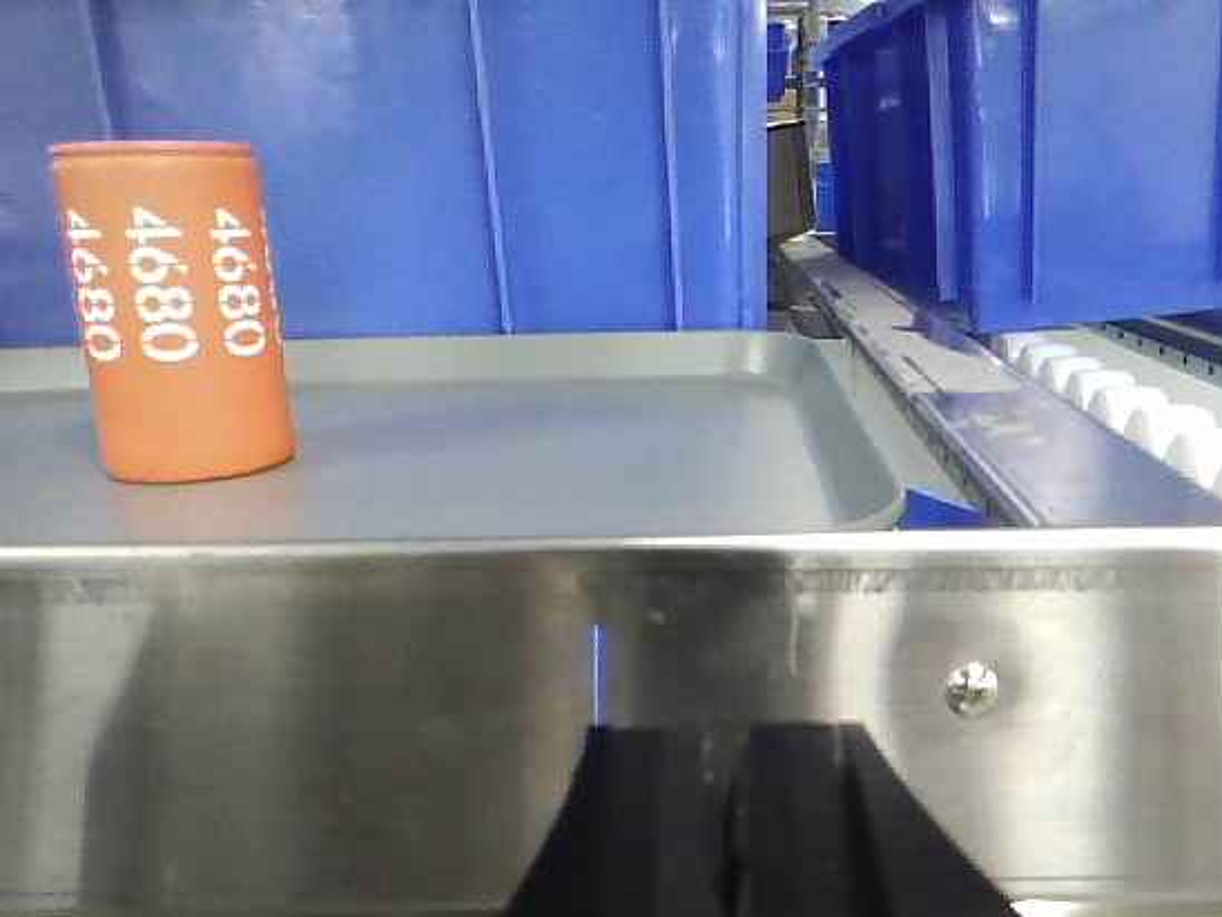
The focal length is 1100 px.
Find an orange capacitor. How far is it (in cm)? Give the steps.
Location: (175, 309)
Edges: (151, 140), (197, 481)
Apparent span = √((197 - 151)² + (481 - 140)²) = 344 px
Actual span ≈ 8.3 cm
Depth = focal length × actual span / apparent span = 1100 × 8.3 / 344 = 26.5 cm
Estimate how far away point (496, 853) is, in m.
0.19
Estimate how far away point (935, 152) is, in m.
0.57
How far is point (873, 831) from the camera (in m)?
0.09
